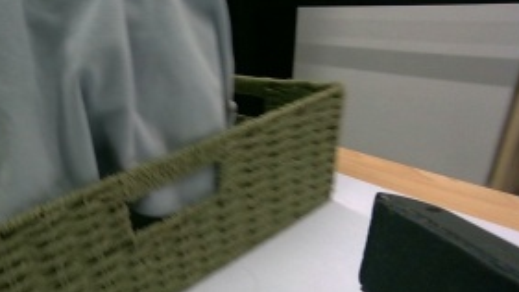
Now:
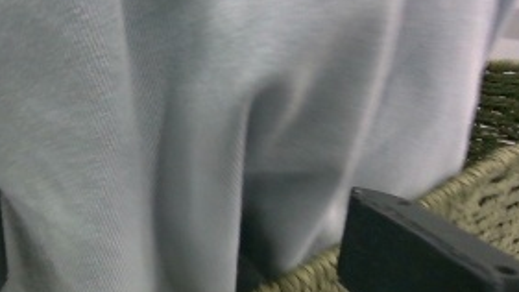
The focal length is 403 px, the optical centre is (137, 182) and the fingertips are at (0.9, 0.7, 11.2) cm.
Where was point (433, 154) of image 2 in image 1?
[195, 110]
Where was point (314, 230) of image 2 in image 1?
[131, 138]
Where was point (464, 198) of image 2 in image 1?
[224, 143]
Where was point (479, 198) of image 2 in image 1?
[237, 144]
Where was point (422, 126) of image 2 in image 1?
[179, 94]
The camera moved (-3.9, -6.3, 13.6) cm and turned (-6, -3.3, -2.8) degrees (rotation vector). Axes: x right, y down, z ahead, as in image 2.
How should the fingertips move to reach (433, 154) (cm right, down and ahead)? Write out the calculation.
Same point in image 1: (195, 110)
Lens distortion: small
Without the rotation = (195, 110) rotated by (6, 3.3, 2.8) degrees = (225, 68)
Disparity in x = 225 - 433 = -208 px
Pixels from centre = 225 - 137 = 88 px
Depth = (focal length · move right - pixels from centre · move ahead) / disparity = (403 · (-3.9) - 88 · 13.6) / (-208) = (-1571.7 - 1196.8) / (-208) = -2768.5 / (-208) = 13.3 cm
Right of the camera = (x - centre x) · depth / focal length = (433 - 137) · 13.3 / 403 = 9.8 cm
Down from the camera = (y - centre y) · depth / focal length = (154 - 182) · 13.3 / 403 = -0.9 cm
Offset = (right, down, depth) - fingertips = (9.8, -0.9, 13.3) - (0.9, 0.7, 11.2) = (8.9, -1.6, 2.1) cm
Would the fingertips close on that exact spot? no
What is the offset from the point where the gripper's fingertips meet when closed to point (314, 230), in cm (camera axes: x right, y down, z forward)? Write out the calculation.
Same point in image 1: (131, 138)
Lens distortion: small
Without the rotation = (131, 138) rotated by (6, 3.3, 2.8) degrees = (158, 95)
Disparity in x = 158 - 314 = -156 px
Pixels from centre = 158 - 137 = 21 px
Depth = (focal length · move right - pixels from centre · move ahead) / disparity = (403 · (-3.9) - 21 · 13.6) / (-156) = (-1571.7 - 285.6) / (-156) = -1857.3 / (-156) = 11.9 cm
Right of the camera = (x - centre x) · depth / focal length = (314 - 137) · 11.9 / 403 = 5.2 cm
Down from the camera = (y - centre y) · depth / focal length = (230 - 182) · 11.9 / 403 = 1.4 cm
Offset = (right, down, depth) - fingertips = (5.2, 1.4, 11.9) - (0.9, 0.7, 11.2) = (4.3, 0.7, 0.7) cm
Would the fingertips close on that exact spot? maybe
